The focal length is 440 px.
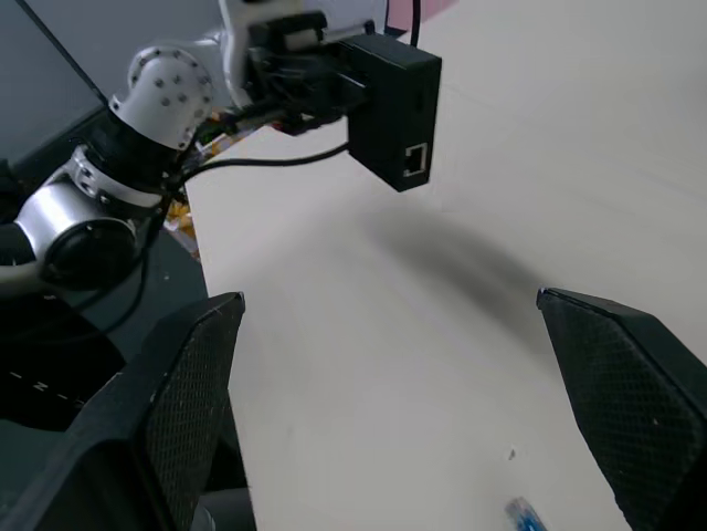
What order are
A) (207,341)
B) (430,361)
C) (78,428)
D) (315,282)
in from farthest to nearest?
(315,282) → (430,361) → (207,341) → (78,428)

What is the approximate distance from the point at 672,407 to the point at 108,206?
323mm

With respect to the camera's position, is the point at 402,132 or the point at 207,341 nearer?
the point at 207,341

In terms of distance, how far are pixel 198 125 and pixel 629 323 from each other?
0.286 metres

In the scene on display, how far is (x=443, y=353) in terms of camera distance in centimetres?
31.3

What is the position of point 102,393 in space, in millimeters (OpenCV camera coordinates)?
(-35, 18, 62)

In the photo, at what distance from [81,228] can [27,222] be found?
4.1 cm

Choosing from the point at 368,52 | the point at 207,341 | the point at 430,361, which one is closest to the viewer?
the point at 207,341

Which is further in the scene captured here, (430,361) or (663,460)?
(430,361)

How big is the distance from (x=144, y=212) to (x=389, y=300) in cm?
20.1

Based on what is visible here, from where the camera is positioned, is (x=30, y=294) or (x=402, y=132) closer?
(x=402, y=132)

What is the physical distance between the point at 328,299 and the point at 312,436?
12.3 centimetres

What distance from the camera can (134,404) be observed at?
0.059 metres

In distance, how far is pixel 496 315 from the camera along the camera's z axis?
0.316 m

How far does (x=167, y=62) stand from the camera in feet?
0.871

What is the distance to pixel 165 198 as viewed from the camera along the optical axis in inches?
12.73

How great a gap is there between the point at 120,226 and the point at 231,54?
0.464 ft

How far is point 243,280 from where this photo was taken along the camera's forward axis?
45.9 cm

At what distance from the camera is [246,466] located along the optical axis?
1.049 feet

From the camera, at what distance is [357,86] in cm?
21.0

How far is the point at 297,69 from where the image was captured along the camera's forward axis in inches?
8.84

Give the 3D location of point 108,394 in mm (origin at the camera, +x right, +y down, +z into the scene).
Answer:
(-34, 18, 61)

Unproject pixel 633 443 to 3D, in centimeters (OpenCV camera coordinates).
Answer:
(4.5, 2.8, 6.8)
